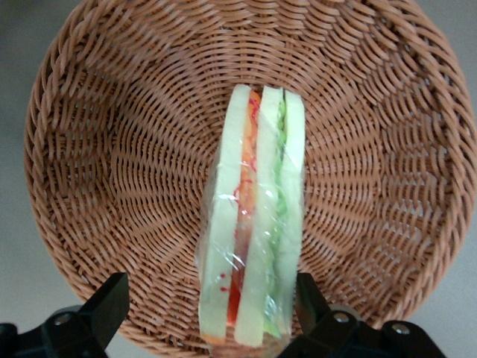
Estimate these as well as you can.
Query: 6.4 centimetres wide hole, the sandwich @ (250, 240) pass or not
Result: Yes
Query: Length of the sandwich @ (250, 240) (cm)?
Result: 15.1
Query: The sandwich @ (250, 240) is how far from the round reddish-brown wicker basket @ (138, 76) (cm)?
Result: 14.8
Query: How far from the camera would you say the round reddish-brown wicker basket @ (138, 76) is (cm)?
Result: 21.1
